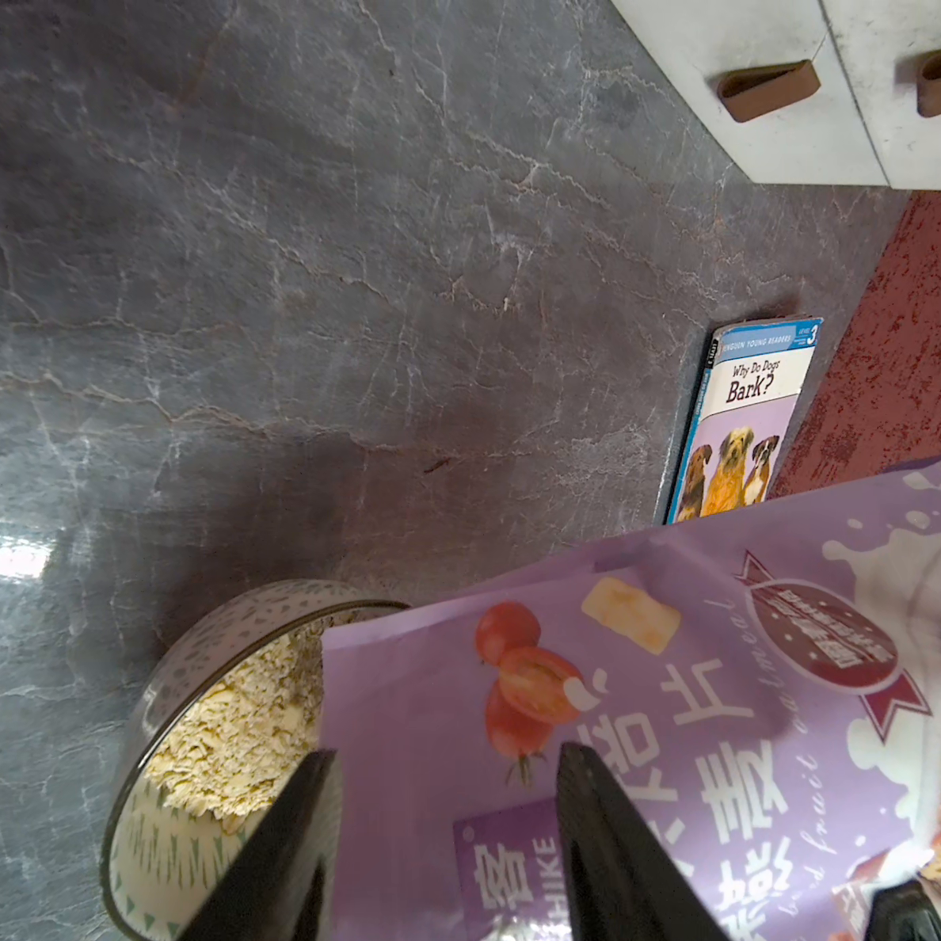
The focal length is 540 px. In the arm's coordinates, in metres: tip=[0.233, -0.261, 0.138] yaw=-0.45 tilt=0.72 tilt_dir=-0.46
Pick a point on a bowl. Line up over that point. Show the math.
Bowl: at (188, 658)
Spot straight below the gripper: (202, 492)
Gap right in the image ≈ -0.023 m
Gap up in the image ≈ -0.024 m
Image right, in the arm's axes = (cos(yaw), sin(yaw)) = (cos(-0.45), sin(-0.45)) = (0.900, -0.435)
Image up, in the arm's axes = (-sin(yaw), cos(yaw)) = (0.435, 0.900)
Move = gap right × image right + gap up × image up = -0.023 × (0.900, -0.435) + (-0.024) × (0.435, 0.900) = (-0.031, -0.012) m
Goal = tip + move = (0.233, -0.261) + (-0.031, -0.012) = (0.202, -0.273) m
Length of the move = √((-0.031)² + (-0.012)²) = 0.033 m
Already lined up (within 0.02 m)? 0.033 ≥ 0.02, so no
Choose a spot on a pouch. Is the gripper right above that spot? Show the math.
Pouch: at (766, 700)
Spot straight below the gripper: (202, 492)
Gap right in the image ≈ 0.076 m
Gap up in the image ≈ -0.017 m
Image right, in the arm's axes = (cos(yaw), sin(yaw)) = (cos(-0.45), sin(-0.45)) = (0.900, -0.435)
Image up, in the arm's axes = (-sin(yaw), cos(yaw)) = (0.435, 0.900)
Move = gap right × image right + gap up × image up = 0.076 × (0.900, -0.435) + (-0.017) × (0.435, 0.900) = (0.061, -0.048) m
Goal = tip + move = (0.233, -0.261) + (0.061, -0.048) = (0.294, -0.309) m
Length of the move = √(0.061² + (-0.048)²) = 0.078 m
Lined up (within 0.02 m)? 0.078 ≥ 0.02, so no
